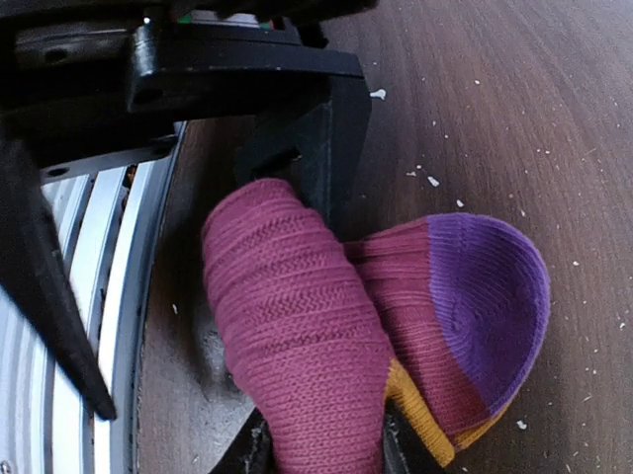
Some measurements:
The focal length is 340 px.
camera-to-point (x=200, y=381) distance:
11.6 centimeters.
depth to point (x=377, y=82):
17.1 centimeters.
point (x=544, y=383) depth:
10.4 centimeters.
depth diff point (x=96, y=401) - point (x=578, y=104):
-9.3 centimeters.
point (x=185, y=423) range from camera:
11.0 centimeters.
